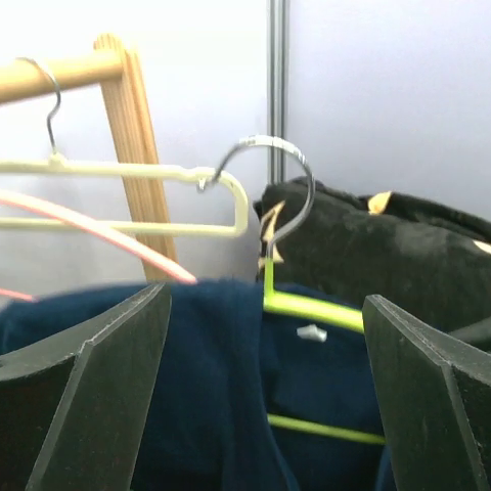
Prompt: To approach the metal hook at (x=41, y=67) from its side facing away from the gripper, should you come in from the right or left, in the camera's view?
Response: Left

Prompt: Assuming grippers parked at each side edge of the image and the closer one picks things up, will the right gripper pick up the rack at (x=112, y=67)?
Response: No

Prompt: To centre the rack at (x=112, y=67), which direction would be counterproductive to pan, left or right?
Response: Right

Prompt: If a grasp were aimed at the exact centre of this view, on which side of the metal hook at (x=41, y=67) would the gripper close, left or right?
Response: Right

